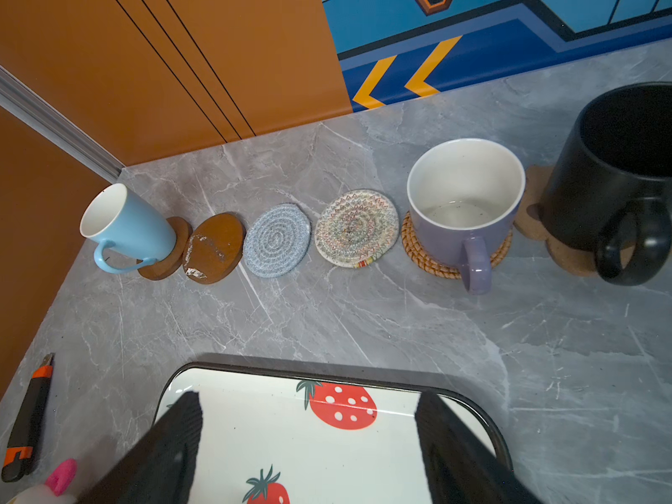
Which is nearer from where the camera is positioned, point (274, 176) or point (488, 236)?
point (488, 236)

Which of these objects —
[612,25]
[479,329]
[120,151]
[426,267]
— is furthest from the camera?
[120,151]

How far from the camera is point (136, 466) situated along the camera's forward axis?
6.2cm

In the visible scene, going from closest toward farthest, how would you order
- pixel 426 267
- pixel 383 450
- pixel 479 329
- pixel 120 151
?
pixel 383 450 < pixel 479 329 < pixel 426 267 < pixel 120 151

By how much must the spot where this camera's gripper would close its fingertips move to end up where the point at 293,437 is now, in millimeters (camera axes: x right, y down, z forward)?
(-34, 123, 186)

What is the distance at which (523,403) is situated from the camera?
0.807ft

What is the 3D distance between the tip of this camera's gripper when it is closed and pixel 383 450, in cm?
20.3

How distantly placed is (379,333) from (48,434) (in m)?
0.49

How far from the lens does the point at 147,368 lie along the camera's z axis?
0.37m

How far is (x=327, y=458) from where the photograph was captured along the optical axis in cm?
26.5

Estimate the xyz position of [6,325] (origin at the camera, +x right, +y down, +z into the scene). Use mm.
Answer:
(-587, 123, 457)

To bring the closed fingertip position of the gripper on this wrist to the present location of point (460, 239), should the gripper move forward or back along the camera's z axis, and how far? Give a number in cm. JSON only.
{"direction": "forward", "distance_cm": 13.9}

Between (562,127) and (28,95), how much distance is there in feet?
2.91

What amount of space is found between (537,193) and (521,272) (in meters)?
0.08

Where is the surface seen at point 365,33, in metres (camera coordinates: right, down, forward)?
(0.038, -0.280, 0.384)

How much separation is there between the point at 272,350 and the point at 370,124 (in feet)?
1.11

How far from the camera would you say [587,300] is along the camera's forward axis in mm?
264

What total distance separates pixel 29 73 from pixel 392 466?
80.9cm

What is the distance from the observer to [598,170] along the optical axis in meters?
0.21

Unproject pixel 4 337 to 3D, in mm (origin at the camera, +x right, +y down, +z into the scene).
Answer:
(-584, 142, 453)

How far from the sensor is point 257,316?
35.3cm

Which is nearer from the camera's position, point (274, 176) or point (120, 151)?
point (274, 176)

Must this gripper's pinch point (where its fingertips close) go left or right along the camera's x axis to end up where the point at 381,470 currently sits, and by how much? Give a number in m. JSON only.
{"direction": "right", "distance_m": 0.046}

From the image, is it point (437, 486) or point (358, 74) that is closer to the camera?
point (437, 486)

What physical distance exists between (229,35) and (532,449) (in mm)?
558

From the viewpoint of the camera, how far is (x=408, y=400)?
0.849ft

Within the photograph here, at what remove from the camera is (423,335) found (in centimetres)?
28.9
